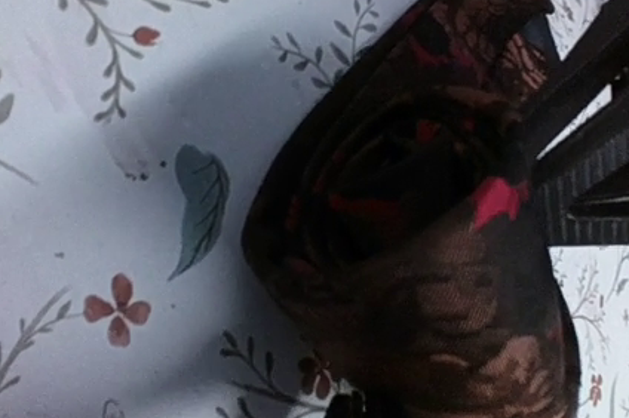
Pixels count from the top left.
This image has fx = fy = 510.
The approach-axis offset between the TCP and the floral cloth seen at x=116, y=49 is 3.4 centimeters.
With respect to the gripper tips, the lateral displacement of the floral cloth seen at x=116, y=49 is 5.2 centimeters left.
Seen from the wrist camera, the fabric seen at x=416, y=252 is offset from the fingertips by 0.7 centimeters right.
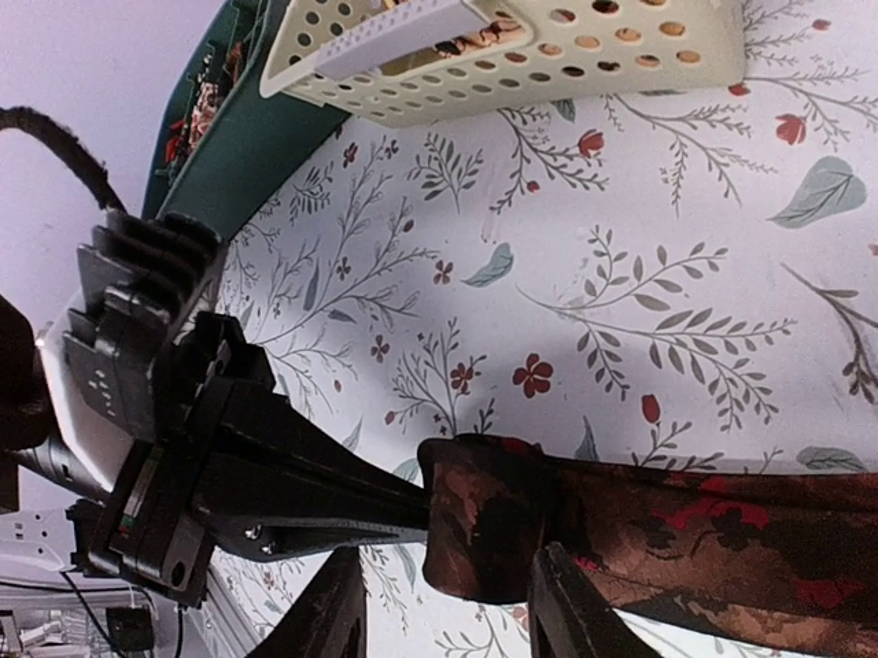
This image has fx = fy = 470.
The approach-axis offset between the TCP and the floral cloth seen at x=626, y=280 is 8.2 centimeters.
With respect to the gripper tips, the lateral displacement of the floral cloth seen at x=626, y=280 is 6.3 centimeters right.
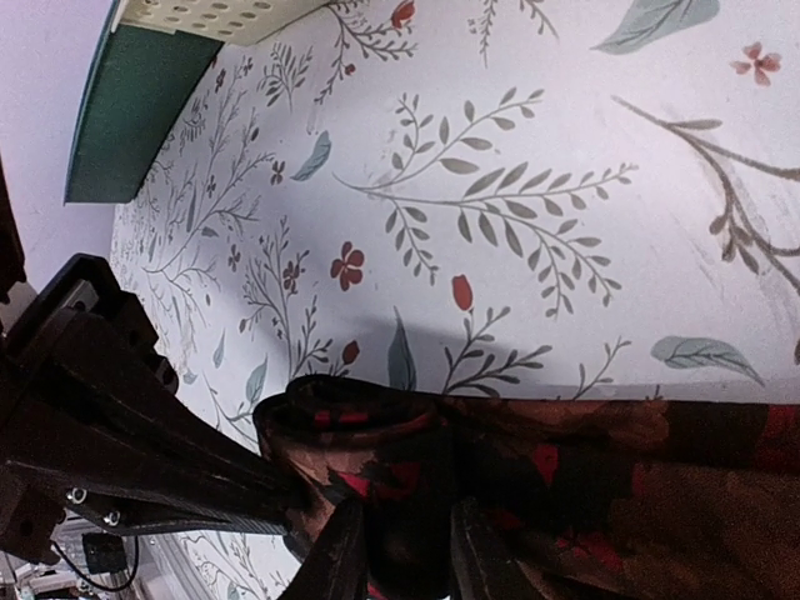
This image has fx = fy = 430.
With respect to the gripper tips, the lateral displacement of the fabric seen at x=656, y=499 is 4.6 centimeters right.
